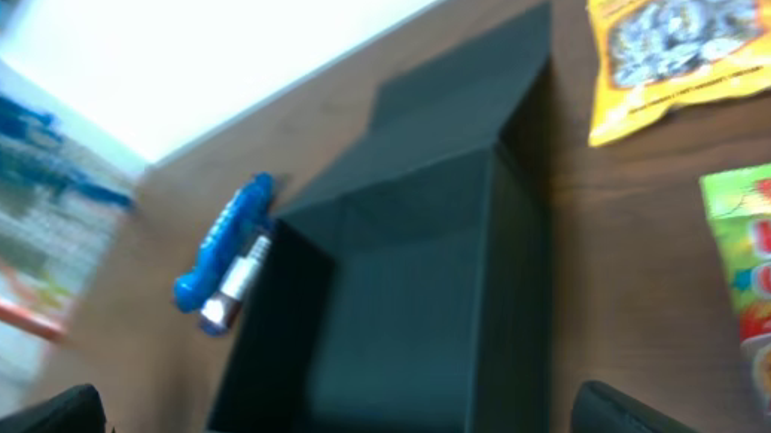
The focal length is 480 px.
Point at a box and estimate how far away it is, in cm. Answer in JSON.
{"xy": [386, 383], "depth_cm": 34.0}
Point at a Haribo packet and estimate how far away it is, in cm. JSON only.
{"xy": [703, 40], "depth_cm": 27.6}
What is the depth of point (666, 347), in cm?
23.7
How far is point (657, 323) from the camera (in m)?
0.24
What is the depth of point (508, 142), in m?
0.30
